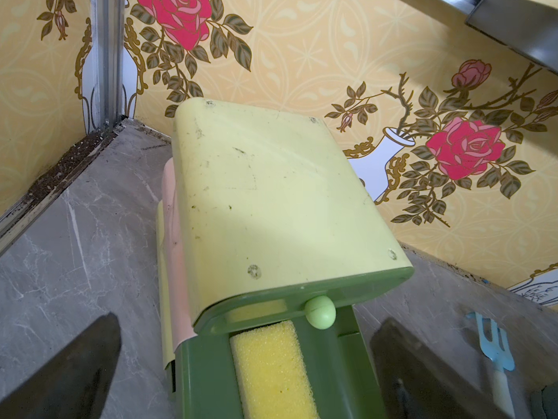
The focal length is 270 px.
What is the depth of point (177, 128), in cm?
26.4
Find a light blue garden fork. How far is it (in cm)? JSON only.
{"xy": [497, 352], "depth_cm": 46.4}
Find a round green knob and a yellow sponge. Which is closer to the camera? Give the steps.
Round green knob: at (320, 309), depth ≈ 20.6 cm
Yellow sponge: at (275, 387), depth ≈ 24.7 cm
Compare the depths: 20.6 < 24.7
Answer: round green knob
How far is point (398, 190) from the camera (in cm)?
55.7
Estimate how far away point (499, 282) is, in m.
0.651
